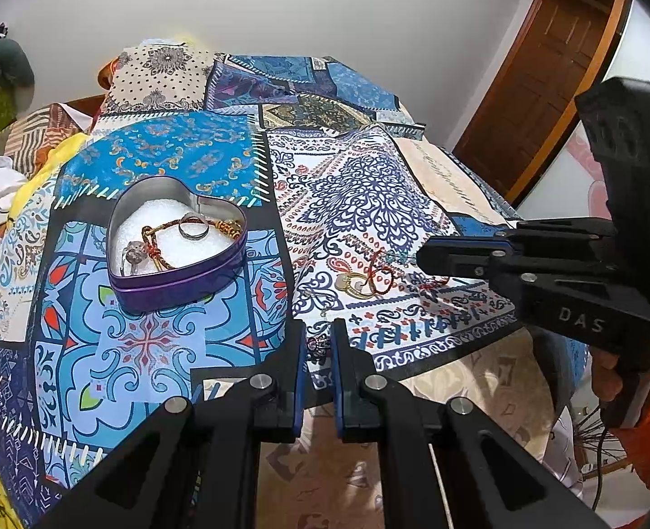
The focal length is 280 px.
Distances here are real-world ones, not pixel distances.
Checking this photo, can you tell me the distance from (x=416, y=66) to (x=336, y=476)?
6.515 feet

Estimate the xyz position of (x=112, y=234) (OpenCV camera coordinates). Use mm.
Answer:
(-137, -18, 140)

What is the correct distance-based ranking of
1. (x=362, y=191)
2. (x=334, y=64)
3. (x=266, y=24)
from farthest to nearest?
1. (x=266, y=24)
2. (x=334, y=64)
3. (x=362, y=191)

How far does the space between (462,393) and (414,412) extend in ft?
0.24

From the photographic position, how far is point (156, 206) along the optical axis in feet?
0.58

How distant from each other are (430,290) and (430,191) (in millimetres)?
157

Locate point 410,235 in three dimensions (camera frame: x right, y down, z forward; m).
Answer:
(0.066, -0.022, 0.208)

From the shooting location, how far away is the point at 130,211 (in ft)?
0.54

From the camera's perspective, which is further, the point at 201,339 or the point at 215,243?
the point at 215,243

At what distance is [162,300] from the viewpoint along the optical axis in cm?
14.6

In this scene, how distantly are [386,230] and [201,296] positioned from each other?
13.9 cm

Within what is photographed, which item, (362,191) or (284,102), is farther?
(284,102)

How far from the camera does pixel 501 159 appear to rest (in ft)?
5.22

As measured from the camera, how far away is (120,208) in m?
0.15

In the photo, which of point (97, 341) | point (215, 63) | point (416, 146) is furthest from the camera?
point (215, 63)

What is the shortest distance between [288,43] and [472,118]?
1.55 meters

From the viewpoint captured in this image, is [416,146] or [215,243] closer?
[215,243]

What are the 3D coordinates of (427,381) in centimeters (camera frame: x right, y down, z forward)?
(5.0, 5.7, 12.0)

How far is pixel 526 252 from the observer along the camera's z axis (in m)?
0.13

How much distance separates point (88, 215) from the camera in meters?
0.16

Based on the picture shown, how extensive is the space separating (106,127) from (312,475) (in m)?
0.58

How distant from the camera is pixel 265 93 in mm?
565

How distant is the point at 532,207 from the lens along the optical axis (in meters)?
1.04
